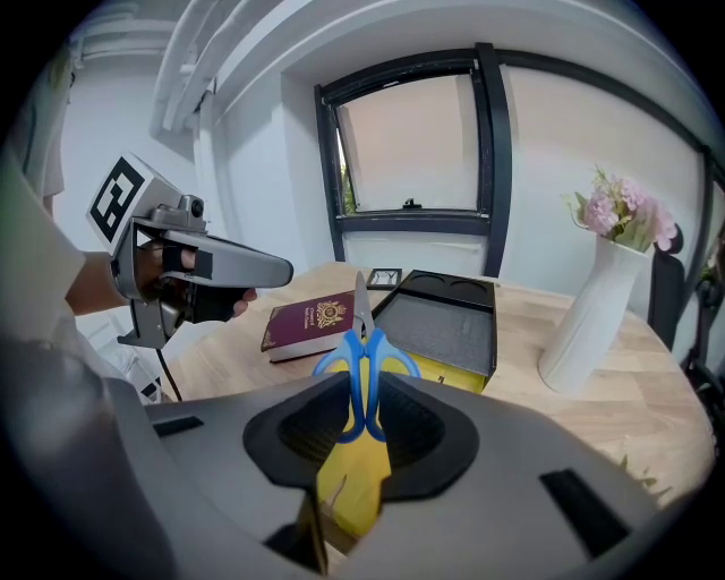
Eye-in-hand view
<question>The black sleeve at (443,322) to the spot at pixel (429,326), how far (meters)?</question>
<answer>0.027</answer>
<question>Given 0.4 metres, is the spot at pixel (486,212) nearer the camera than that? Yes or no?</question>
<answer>no</answer>
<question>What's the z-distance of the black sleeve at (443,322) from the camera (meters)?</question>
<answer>0.273</answer>
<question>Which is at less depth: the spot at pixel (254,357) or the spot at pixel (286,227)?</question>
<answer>spot at pixel (254,357)</answer>
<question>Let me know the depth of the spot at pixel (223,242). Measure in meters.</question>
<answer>0.105</answer>
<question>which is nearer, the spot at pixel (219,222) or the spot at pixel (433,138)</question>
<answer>spot at pixel (433,138)</answer>
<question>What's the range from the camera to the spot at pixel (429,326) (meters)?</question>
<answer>0.268</answer>
